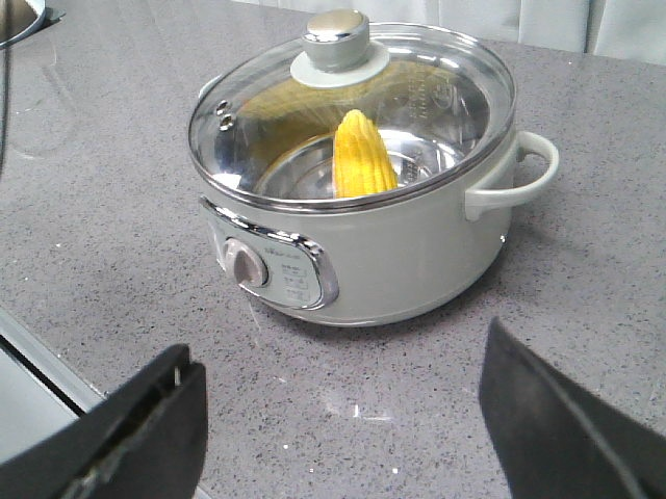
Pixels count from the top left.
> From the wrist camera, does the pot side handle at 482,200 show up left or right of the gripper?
Right.
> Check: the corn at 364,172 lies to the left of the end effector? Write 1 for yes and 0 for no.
0
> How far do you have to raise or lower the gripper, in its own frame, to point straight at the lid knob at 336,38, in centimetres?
Up 7.4 cm.
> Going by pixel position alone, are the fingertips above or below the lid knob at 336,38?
Below.
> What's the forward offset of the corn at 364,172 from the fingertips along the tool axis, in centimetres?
28.4 cm.
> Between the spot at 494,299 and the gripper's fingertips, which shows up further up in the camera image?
The spot at 494,299.
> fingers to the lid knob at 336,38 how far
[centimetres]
26.5 cm.
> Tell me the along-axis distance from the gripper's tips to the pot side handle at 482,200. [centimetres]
20.2 cm.
